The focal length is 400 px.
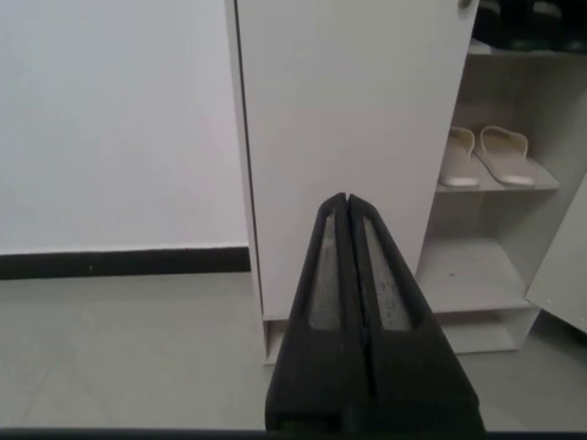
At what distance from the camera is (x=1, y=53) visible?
23.87 inches

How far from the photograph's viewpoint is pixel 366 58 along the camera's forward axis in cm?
37.6

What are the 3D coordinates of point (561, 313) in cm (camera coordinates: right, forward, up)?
(41.3, 58.7, -14.4)

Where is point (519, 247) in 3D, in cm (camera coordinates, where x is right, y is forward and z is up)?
(39.0, 66.6, -4.7)

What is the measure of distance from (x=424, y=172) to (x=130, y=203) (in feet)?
1.785

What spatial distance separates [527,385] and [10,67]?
97.1 centimetres

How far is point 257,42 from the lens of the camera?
0.362m

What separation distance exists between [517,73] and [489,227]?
0.927 ft

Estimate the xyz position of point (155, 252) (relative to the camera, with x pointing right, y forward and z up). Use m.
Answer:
(-0.273, 0.809, -0.065)

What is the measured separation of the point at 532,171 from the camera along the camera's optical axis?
557mm

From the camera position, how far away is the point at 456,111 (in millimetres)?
668

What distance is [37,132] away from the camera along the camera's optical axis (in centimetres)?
67.4

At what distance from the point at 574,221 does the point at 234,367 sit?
0.570 m

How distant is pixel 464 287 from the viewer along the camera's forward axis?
660 mm

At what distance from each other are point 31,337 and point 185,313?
27.6cm

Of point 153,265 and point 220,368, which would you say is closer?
point 220,368

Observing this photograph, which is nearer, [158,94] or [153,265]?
[158,94]

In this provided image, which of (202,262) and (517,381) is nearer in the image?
(517,381)

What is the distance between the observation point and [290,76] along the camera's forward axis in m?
0.381

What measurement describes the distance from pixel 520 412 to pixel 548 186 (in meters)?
0.367

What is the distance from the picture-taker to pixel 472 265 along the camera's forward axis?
0.694 metres
